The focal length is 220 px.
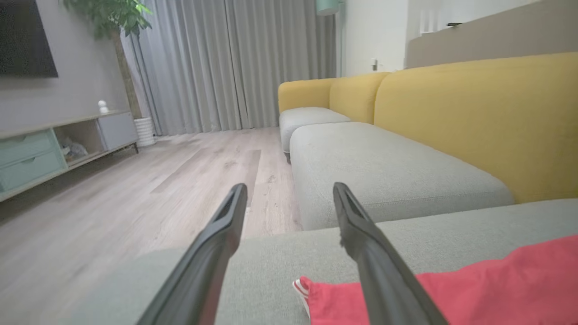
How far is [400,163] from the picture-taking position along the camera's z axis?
2.290 feet

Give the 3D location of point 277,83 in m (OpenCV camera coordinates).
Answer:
(-0.164, -1.336, 3.306)

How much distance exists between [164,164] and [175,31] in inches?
83.43

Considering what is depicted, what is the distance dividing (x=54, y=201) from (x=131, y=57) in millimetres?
2419

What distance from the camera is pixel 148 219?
1.16m

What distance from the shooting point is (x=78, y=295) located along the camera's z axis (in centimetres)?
71.0

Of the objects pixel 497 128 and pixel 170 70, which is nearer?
pixel 497 128

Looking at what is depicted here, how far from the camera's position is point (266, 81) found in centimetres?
328.1

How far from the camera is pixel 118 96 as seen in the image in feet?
8.74

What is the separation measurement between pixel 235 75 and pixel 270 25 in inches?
32.67

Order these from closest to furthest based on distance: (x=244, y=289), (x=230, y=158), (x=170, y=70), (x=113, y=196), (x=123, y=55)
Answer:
(x=244, y=289), (x=113, y=196), (x=230, y=158), (x=123, y=55), (x=170, y=70)

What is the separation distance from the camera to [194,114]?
3.36 m

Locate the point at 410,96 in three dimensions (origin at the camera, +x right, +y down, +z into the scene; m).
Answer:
(0.621, -0.386, 1.115)

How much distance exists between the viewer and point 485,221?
0.39m

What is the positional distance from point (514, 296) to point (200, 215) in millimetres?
1181

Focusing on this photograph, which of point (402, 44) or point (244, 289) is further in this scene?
point (402, 44)

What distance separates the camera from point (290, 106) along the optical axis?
8.675 ft

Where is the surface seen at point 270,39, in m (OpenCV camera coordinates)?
(-0.257, -1.876, 3.096)

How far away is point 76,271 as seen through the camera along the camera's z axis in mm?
827

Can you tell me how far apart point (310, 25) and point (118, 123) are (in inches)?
107.29

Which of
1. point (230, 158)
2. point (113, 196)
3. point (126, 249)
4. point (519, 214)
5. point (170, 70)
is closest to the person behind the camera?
point (519, 214)

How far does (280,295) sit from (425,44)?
1733 mm

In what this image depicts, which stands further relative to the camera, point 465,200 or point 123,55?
point 123,55
